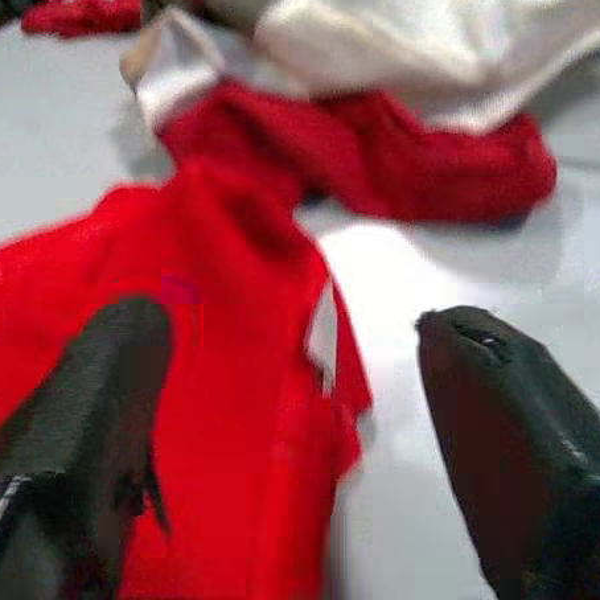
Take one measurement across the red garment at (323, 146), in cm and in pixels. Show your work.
Actual span ≈ 18.3 cm
Opposite edges: (165, 126), (555, 176)
Apparent span = √((555 - 165)² + (176 - 126)²) = 393 px
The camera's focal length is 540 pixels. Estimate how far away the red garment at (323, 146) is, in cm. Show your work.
Distance = focal length · actual span / apparent span = 540 · 18.3 / 393 = 25.1 cm
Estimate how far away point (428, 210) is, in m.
0.219
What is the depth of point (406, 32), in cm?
24.9
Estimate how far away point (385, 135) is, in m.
0.235
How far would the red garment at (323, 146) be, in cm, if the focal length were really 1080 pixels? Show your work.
Distance = focal length · actual span / apparent span = 1080 · 18.3 / 393 = 50.3 cm
